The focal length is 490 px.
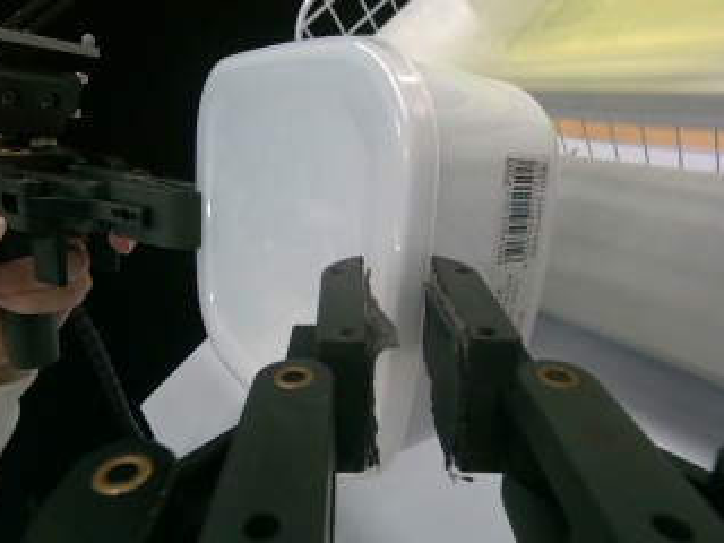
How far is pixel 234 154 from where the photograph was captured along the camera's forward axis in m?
0.173

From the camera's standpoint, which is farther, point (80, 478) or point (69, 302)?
point (69, 302)

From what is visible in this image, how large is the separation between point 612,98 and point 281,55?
13.0 centimetres

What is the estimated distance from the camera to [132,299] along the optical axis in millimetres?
1241

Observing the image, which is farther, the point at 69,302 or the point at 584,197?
the point at 584,197

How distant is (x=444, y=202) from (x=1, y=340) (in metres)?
0.249

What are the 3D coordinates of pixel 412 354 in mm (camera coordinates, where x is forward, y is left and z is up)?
(100, -10, -17)

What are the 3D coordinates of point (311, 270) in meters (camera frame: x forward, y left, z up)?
(0.141, 0.015, 0.000)

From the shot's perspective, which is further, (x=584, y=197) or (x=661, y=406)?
(x=584, y=197)

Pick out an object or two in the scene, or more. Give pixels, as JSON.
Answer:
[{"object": "barcode sticker", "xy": [523, 222]}]

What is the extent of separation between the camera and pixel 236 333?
188mm

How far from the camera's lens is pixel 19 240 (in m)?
0.218

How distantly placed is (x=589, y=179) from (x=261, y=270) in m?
0.349

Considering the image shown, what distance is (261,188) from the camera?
164mm

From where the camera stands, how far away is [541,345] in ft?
1.185

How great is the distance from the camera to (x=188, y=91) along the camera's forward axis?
114.9cm

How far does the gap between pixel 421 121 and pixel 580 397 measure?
0.056m

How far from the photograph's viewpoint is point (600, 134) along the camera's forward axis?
0.431 metres
